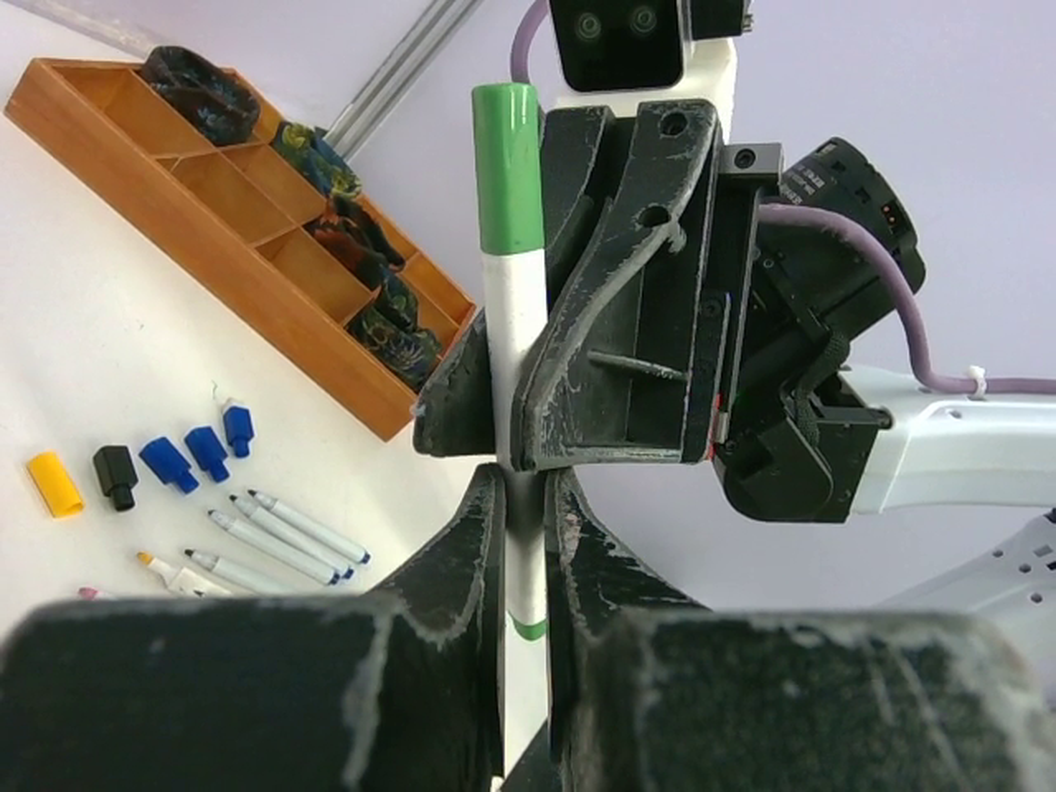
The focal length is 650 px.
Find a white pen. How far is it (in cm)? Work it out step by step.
Pixel: (240, 528)
Endpoints: (208, 512), (338, 581)
Size in pixels = √((338 - 208)² + (581 - 512)²) = 147 px
Real size ≈ 8.5 cm
Depth = focal length · real size / size in pixels = 650 · 8.5 / 147 = 37.6 cm
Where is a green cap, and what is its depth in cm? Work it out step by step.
Pixel: (504, 108)
Endpoints: (504, 85), (512, 253)
Size in pixels = √((512 - 504)² + (253 - 85)²) = 168 px
Real size ≈ 2.9 cm
Depth = focal length · real size / size in pixels = 650 · 2.9 / 168 = 11.2 cm
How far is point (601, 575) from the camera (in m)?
0.085
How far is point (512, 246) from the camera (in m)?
0.121
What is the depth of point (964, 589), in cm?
37.8
